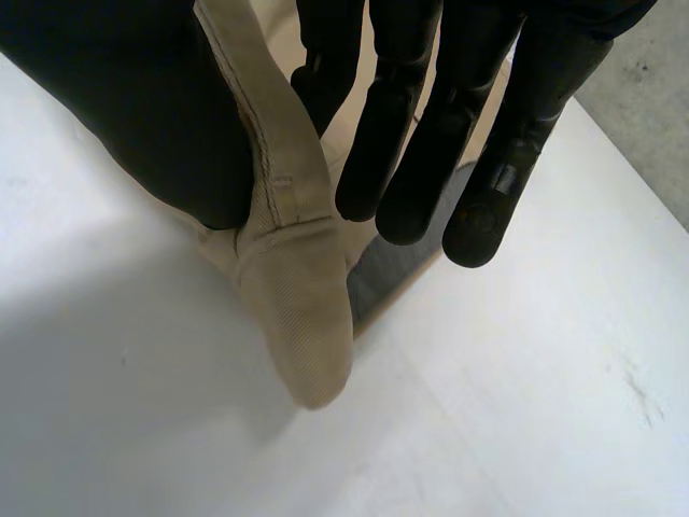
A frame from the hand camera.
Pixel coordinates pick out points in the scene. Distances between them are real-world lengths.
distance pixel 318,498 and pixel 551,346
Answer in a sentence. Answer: The vector from pixel 318,498 to pixel 551,346 has a length of 17.6 cm.
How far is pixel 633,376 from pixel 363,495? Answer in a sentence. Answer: Taking depth into account, pixel 633,376 and pixel 363,495 are 23.2 cm apart.
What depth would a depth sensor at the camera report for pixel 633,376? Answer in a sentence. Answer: As far as I can tell, pixel 633,376 is 28.3 cm from the camera.
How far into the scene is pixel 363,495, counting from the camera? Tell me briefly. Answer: Looking through the camera, pixel 363,495 is about 15.0 cm away.
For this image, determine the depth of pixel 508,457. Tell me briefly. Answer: Along the camera's viewing axis, pixel 508,457 is 19.3 cm out.
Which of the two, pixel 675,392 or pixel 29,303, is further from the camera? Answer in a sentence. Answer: Of pixel 675,392 and pixel 29,303, the more remote from the camera is pixel 675,392.
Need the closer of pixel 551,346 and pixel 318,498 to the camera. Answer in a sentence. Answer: Of pixel 551,346 and pixel 318,498, the shallower in depth is pixel 318,498.
